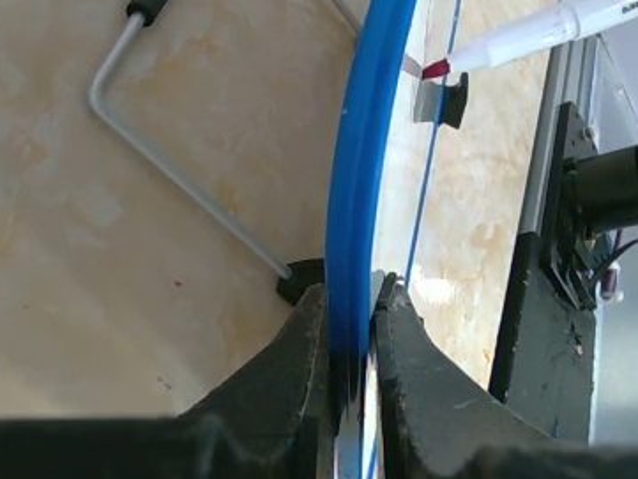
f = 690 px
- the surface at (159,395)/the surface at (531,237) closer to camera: surface at (159,395)
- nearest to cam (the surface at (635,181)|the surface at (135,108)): surface at (135,108)
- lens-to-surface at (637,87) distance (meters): 0.817
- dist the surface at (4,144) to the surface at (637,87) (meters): 0.798
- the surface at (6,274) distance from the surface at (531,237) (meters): 0.372
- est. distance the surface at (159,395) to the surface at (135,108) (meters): 0.095
